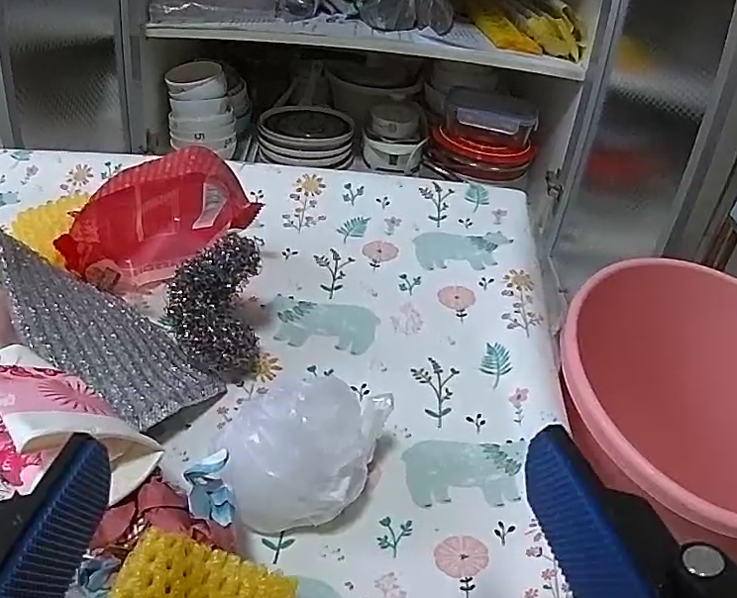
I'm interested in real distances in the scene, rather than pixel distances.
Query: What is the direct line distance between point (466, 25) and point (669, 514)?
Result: The real-world distance between point (466, 25) and point (669, 514) is approximately 1033 millimetres.
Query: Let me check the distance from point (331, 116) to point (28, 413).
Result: The segment joining point (331, 116) and point (28, 413) has a length of 1216 millimetres.
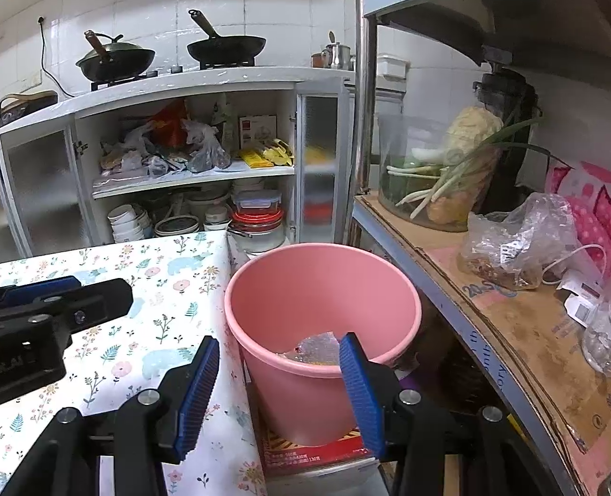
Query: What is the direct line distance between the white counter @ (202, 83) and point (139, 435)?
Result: The real-world distance between the white counter @ (202, 83) and point (139, 435) is approximately 925 millimetres.
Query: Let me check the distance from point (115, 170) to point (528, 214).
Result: The segment joining point (115, 170) and point (528, 214) has a length of 1224 millimetres.
